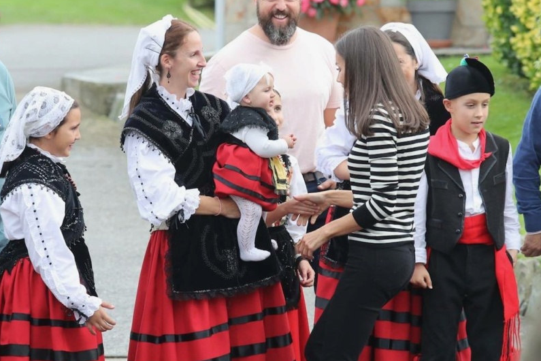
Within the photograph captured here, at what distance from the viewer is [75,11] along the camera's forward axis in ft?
147

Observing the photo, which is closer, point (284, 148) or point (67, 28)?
point (284, 148)

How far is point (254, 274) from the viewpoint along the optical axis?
306 inches

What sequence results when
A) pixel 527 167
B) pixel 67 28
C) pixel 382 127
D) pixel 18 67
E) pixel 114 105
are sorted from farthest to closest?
pixel 67 28, pixel 18 67, pixel 114 105, pixel 527 167, pixel 382 127

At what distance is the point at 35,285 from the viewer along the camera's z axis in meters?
7.35

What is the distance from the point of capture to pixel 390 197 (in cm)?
715

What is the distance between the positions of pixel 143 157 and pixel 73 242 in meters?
0.42

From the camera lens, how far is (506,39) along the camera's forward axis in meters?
19.4

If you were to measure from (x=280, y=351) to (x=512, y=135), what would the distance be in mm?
9118

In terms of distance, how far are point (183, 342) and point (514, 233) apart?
1.55 meters

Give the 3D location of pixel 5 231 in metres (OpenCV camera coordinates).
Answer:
(-1.00, 0.19, 7.51)

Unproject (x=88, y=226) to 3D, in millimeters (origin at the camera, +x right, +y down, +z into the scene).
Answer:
(-1429, 360, 15686)

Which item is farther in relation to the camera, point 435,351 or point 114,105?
point 114,105

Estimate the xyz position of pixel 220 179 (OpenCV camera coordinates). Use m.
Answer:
(-0.19, 0.00, 7.47)

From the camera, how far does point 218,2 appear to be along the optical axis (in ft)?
78.0

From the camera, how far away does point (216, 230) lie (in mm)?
7635

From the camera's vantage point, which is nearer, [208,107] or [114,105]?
[208,107]

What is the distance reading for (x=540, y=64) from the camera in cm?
1525

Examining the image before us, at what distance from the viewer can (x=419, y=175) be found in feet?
24.0

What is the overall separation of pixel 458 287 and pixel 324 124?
82.5 inches

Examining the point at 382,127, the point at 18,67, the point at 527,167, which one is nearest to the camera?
the point at 382,127

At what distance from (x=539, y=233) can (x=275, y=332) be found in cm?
132

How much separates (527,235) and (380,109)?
179 centimetres
